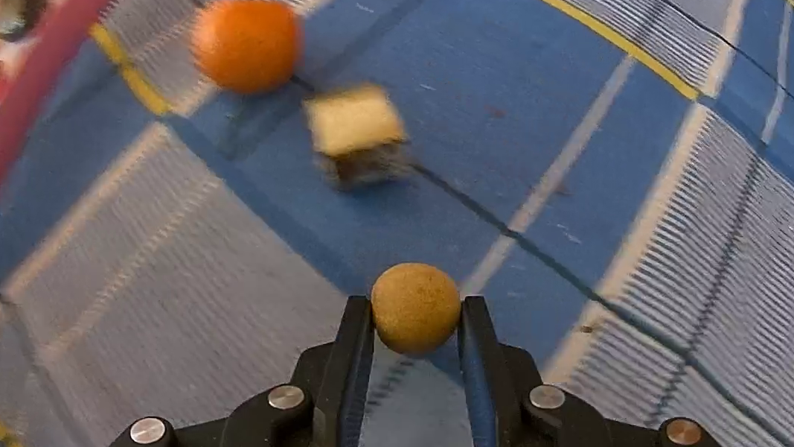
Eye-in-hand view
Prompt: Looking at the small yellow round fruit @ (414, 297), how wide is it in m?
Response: 0.022 m.

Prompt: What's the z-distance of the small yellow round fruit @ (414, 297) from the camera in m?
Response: 0.110 m.

